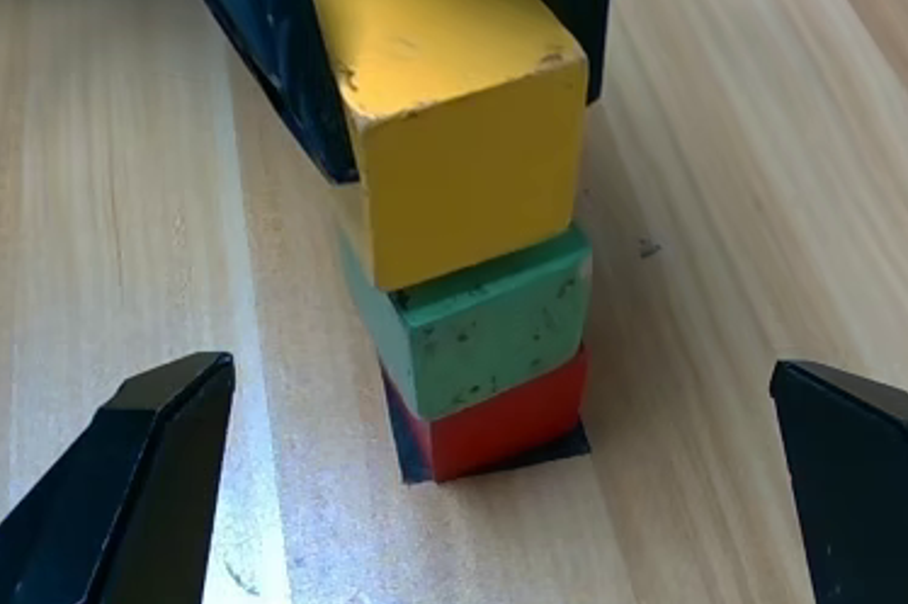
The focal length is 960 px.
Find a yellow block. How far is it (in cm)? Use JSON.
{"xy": [462, 76], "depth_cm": 15.8}
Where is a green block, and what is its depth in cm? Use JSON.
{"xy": [481, 331], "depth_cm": 19.3}
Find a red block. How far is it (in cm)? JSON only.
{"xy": [530, 416], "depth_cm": 23.4}
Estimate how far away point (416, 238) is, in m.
0.172
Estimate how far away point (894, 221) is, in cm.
28.1
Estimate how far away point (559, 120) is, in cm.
16.5
